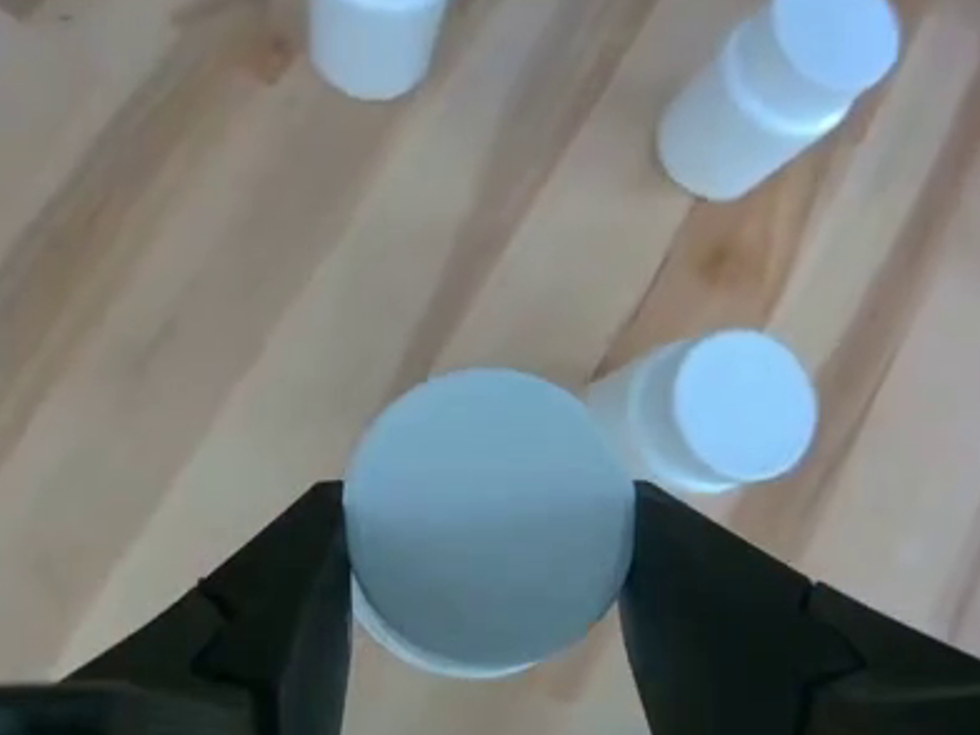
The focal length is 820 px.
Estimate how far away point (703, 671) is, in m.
0.080
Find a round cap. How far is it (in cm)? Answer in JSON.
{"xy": [741, 381], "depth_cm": 18.9}
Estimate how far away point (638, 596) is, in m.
0.095
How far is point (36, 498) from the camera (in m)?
0.229
